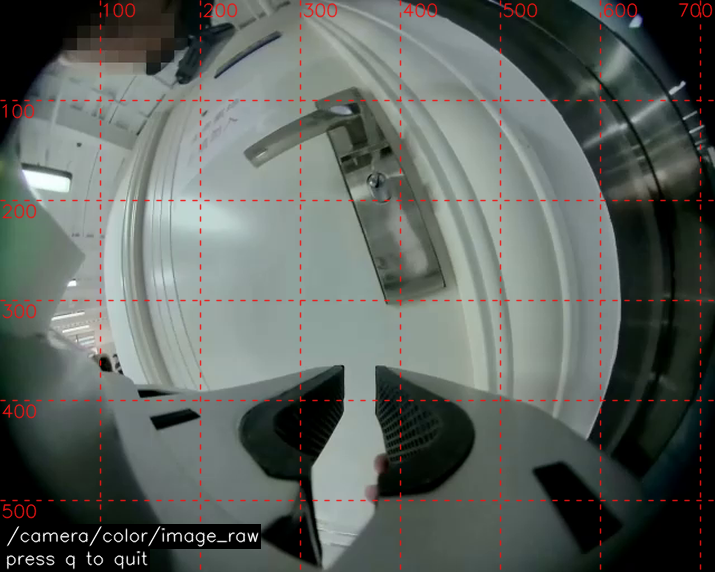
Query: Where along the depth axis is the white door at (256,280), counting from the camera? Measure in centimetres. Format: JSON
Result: {"value_cm": 22.5}
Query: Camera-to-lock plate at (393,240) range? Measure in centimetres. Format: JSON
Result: {"value_cm": 18.1}
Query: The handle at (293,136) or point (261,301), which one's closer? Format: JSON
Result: {"value": "handle at (293,136)"}
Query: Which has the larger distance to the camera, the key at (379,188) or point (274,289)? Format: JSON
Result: {"value": "point (274,289)"}
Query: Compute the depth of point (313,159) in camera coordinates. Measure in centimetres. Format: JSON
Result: {"value_cm": 20.1}
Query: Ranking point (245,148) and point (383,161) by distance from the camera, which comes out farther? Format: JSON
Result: {"value": "point (245,148)"}
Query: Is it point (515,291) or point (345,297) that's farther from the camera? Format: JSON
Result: {"value": "point (345,297)"}
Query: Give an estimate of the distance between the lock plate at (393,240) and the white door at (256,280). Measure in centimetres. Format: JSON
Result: {"value_cm": 19.9}
